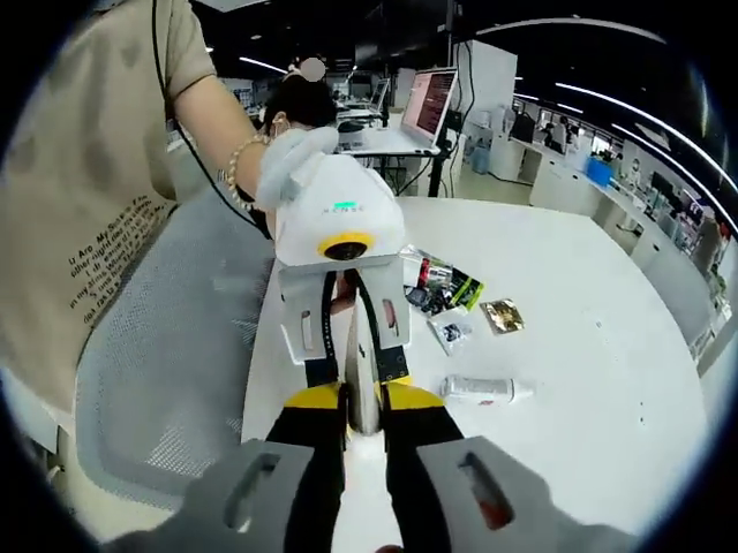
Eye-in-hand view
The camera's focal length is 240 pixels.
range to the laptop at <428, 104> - 22 in
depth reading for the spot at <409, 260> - 14 in
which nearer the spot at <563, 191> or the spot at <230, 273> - The spot at <230, 273>
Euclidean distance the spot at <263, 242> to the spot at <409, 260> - 10 in
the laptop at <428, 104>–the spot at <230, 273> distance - 26 in
